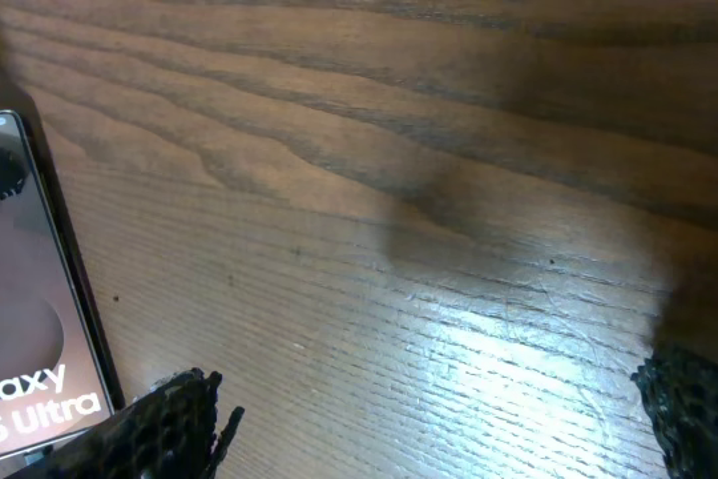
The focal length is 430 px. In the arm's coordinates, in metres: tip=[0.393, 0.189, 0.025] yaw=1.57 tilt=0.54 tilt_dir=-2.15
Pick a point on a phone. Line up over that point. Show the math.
Phone: at (55, 381)
Going straight down, the gripper lands at: (467, 342)
Error right in the image ≈ -0.216 m
Error up in the image ≈ -0.057 m
Image right, in the arm's axes = (cos(yaw), sin(yaw)) = (cos(1.57), sin(1.57)) = (0.001, 1.000)
Image up, in the arm's axes = (-sin(yaw), cos(yaw)) = (-1.000, 0.001)
Move = error right · image right + error up · image up = -0.216 · (0.001, 1.000) + (-0.057) · (-1.000, 0.001) = (0.057, -0.216) m
New position = tip + move = (0.393, 0.189) + (0.057, -0.216) = (0.450, -0.027) m
Distance to move = √(0.057² + (-0.216)²) = 0.223 m
Lined up before the move (within 0.02 m)? 0.223 ≥ 0.02, so no
